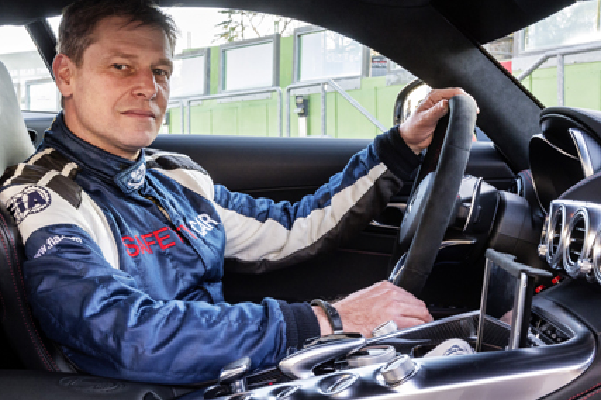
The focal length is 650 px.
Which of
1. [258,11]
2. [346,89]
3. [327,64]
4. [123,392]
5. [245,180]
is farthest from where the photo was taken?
[346,89]

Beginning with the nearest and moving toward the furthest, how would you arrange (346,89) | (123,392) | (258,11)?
(123,392) < (258,11) < (346,89)

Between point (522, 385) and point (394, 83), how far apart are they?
1.25 meters

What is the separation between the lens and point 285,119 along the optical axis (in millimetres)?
5424

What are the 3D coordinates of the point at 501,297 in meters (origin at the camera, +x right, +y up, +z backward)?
(0.34, -0.17, -1.10)

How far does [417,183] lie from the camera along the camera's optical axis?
1.30m

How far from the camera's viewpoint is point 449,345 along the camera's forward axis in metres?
0.97

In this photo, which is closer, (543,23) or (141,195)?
(141,195)

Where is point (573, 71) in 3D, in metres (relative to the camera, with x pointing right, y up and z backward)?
(1.49, 0.70, -3.58)

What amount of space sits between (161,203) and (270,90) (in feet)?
14.5

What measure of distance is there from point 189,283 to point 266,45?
293 cm

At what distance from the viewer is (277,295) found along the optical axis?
178 cm

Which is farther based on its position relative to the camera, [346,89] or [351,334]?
[346,89]

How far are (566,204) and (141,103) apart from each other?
88cm

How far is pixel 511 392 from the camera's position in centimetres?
76

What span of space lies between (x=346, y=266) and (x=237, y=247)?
15.0 inches

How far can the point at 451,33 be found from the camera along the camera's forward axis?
159 centimetres

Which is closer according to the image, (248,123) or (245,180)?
(245,180)

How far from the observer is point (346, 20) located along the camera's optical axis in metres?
1.64

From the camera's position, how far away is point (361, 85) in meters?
3.94

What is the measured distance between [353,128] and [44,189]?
3757 mm

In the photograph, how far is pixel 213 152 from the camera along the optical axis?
208 cm

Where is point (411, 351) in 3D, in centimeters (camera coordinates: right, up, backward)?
(18, -24, -101)
